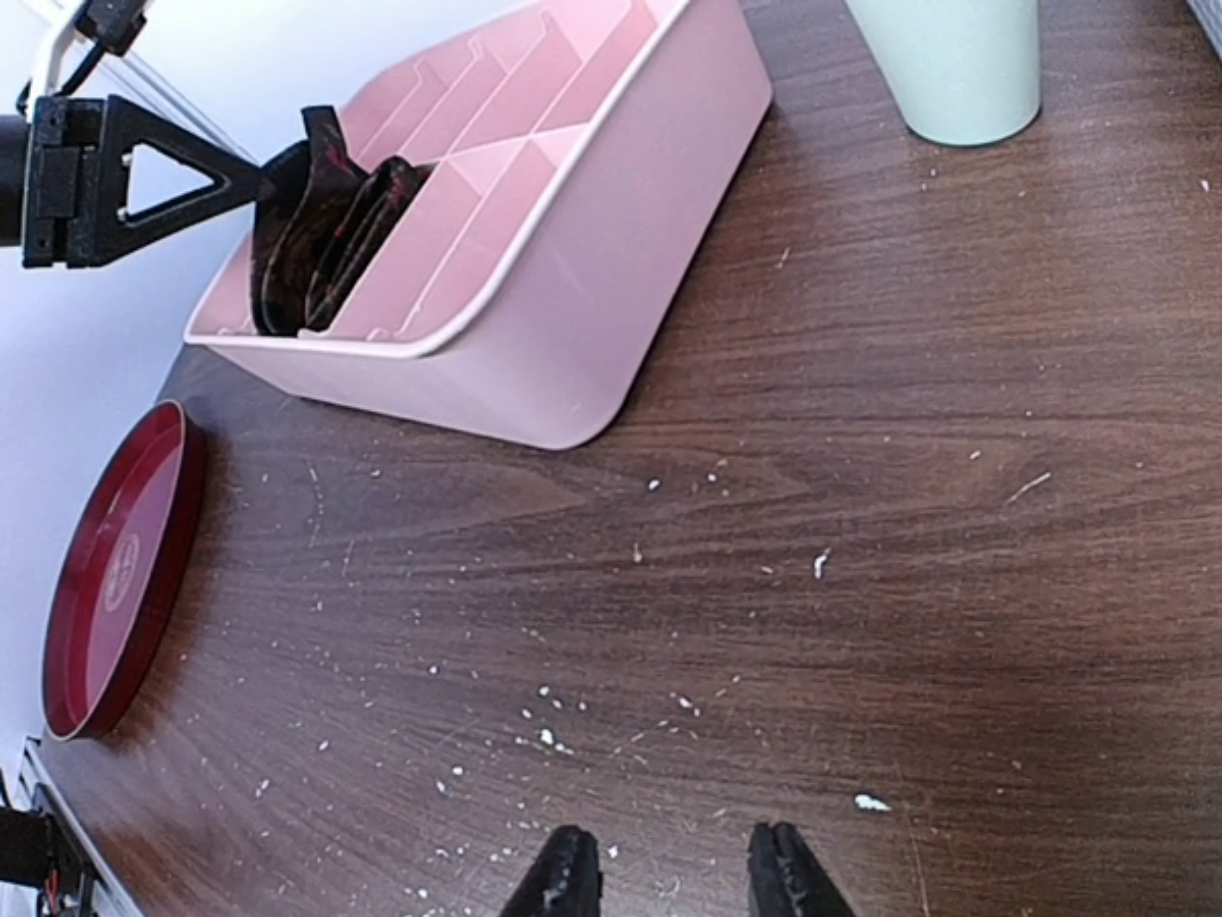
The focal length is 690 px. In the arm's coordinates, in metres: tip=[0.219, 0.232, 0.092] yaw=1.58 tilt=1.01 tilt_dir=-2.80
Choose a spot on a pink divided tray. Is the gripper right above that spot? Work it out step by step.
Pink divided tray: at (500, 286)
Going straight down, the gripper lands at: (827, 843)
Error right in the image ≈ -0.051 m
Error up in the image ≈ 0.141 m
Image right, in the arm's axes = (cos(yaw), sin(yaw)) = (cos(1.58), sin(1.58)) = (-0.009, 1.000)
Image up, in the arm's axes = (-sin(yaw), cos(yaw)) = (-1.000, -0.009)
Move = error right · image right + error up · image up = -0.051 · (-0.009, 1.000) + 0.141 · (-1.000, -0.009) = (-0.141, -0.052) m
New position = tip + move = (0.219, 0.232) + (-0.141, -0.052) = (0.078, 0.180) m
Length of the move = √((-0.141)² + (-0.052)²) = 0.150 m
Lined up (within 0.02 m)? 0.150 ≥ 0.02, so no
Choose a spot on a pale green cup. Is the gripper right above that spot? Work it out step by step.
Pale green cup: at (958, 60)
Going straight down, the gripper lands at: (827, 843)
Error right in the image ≈ 0.098 m
Error up in the image ≈ 0.225 m
Image right, in the arm's axes = (cos(yaw), sin(yaw)) = (cos(1.58), sin(1.58)) = (-0.009, 1.000)
Image up, in the arm's axes = (-sin(yaw), cos(yaw)) = (-1.000, -0.009)
Move = error right · image right + error up · image up = 0.098 · (-0.009, 1.000) + 0.225 · (-1.000, -0.009) = (-0.226, 0.096) m
New position = tip + move = (0.219, 0.232) + (-0.226, 0.096) = (-0.007, 0.328) m
Length of the move = √((-0.226)² + 0.096²) = 0.246 m
Lined up (within 0.02 m)? 0.246 ≥ 0.02, so no
